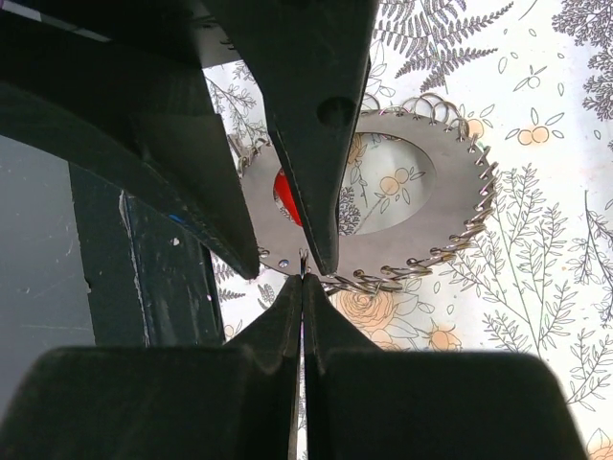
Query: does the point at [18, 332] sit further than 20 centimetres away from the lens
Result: yes
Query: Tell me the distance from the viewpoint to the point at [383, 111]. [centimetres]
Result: around 24.2 centimetres
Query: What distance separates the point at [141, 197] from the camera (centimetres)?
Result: around 10.0 centimetres
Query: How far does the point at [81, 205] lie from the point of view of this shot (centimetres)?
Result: around 32.3 centimetres
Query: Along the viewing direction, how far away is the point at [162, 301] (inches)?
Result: around 11.7 inches
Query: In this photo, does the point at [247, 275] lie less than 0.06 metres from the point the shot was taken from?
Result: no
